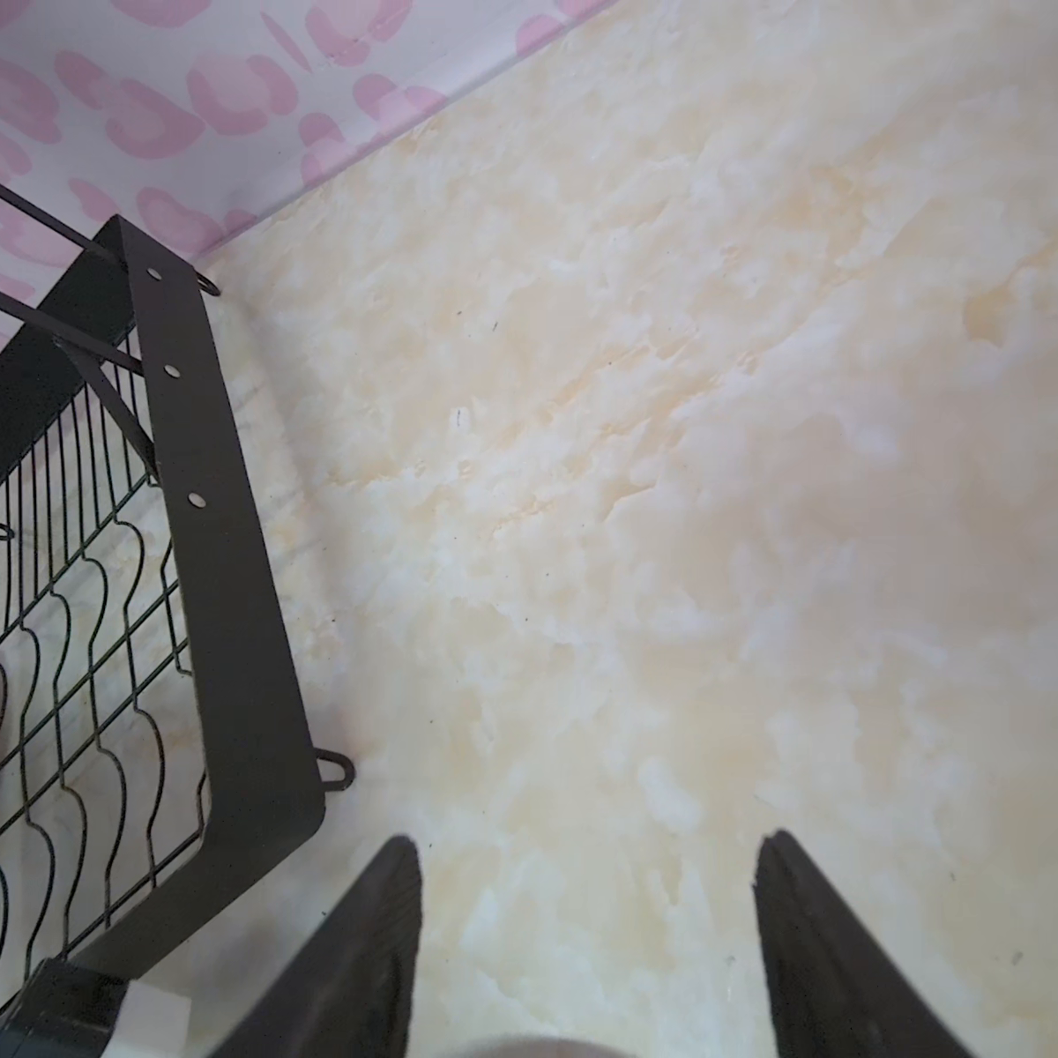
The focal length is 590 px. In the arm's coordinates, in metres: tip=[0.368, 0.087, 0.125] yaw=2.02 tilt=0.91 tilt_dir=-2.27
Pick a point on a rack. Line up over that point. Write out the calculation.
Rack: at (235, 596)
Going straight down, the gripper lands at: (747, 813)
Gap right in the picture: about -0.209 m
Gap up in the picture: about 0.078 m
Picture right, in the arm's axes = (cos(yaw), sin(yaw)) = (cos(2.02), sin(2.02)) = (-0.434, 0.901)
Picture up, in the arm's axes = (-sin(yaw), cos(yaw)) = (-0.901, -0.434)
Move = gap right * picture right + gap up * picture up = -0.209 * (-0.434, 0.901) + 0.078 * (-0.901, -0.434) = (0.020, -0.222) m
Target = tip + move = (0.368, 0.087) + (0.020, -0.222) = (0.388, -0.135) m
Length of the move = sqrt(0.020^2 + (-0.222)^2) = 0.223 m
Lined up to begin with (within 0.02 m)? 0.223 >= 0.02, so no
